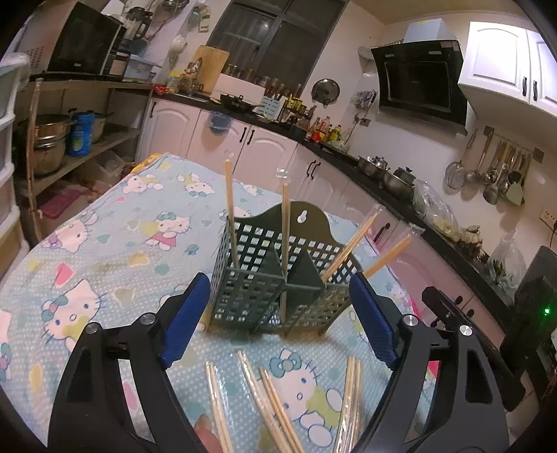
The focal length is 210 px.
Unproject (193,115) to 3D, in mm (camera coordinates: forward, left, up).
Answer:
(1373, 633, 798)

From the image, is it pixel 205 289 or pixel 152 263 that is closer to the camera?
pixel 205 289

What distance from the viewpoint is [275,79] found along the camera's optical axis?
1.864 metres

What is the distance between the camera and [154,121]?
1310mm

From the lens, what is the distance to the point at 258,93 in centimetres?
186.9

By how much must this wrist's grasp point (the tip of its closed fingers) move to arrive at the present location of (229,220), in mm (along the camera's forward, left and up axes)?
(99, 53, 37)

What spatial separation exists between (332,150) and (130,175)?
4.006ft

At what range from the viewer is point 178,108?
4.319 feet

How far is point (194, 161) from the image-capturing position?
1.568 meters

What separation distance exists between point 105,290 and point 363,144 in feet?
6.598

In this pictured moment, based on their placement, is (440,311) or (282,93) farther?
(282,93)

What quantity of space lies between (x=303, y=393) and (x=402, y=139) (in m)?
1.679

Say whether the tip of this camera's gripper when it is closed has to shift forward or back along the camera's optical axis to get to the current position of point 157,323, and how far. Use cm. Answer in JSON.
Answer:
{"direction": "back", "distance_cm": 6.3}

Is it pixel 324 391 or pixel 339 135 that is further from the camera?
pixel 339 135

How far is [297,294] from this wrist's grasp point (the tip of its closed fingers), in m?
0.116

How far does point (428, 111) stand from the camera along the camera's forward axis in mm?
1026

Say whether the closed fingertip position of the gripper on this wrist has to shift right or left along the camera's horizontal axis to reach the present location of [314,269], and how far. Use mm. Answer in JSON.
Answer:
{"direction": "right", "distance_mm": 43}

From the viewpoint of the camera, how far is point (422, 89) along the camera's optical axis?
992mm

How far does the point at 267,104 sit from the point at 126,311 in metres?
2.163

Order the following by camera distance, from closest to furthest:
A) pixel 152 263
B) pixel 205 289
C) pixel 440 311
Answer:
pixel 205 289 → pixel 440 311 → pixel 152 263

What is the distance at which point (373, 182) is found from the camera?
86.9cm

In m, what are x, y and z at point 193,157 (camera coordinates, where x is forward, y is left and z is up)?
(1.548, 0.671, 0.511)

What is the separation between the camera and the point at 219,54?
5.053 ft

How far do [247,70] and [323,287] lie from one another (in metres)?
2.266

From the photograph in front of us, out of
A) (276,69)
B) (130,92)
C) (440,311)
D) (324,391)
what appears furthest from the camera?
(276,69)

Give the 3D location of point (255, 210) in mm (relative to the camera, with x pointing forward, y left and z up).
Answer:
(563, 59, 31)

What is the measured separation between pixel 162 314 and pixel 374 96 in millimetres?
2278
